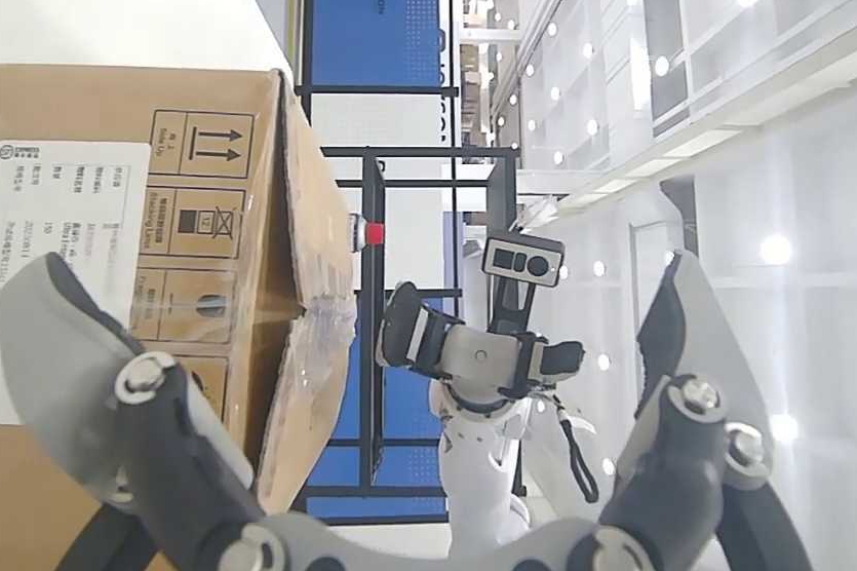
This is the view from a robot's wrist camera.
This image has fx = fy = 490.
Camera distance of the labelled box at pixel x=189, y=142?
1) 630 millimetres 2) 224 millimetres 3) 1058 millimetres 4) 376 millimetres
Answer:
2)
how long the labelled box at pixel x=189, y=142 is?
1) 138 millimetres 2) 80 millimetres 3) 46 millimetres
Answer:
3)
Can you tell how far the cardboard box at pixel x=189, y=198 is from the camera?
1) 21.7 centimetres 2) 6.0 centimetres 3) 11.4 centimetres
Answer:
1)
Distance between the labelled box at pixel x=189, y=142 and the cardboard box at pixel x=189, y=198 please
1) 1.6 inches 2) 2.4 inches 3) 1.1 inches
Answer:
3)
